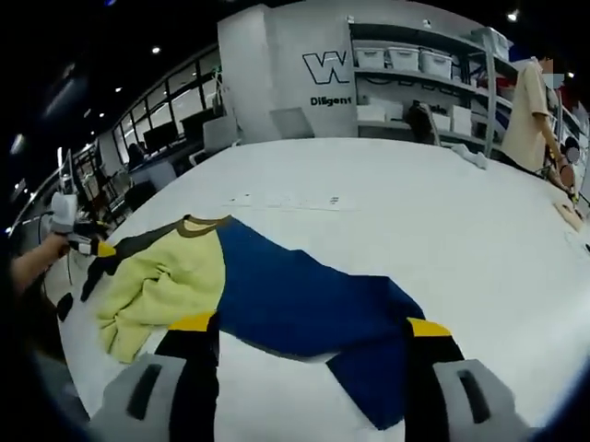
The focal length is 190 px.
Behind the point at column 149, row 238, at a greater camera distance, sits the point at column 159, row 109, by 2398 millimetres.
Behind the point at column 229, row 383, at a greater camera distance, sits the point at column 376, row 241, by 135 millimetres.
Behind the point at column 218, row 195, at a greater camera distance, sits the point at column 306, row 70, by 1356 millimetres.
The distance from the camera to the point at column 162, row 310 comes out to 180 millimetres.
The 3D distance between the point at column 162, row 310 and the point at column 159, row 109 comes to 4905 millimetres.
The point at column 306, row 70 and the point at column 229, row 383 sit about 2744 millimetres from each other.
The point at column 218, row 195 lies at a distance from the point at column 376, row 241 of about 397 millimetres.
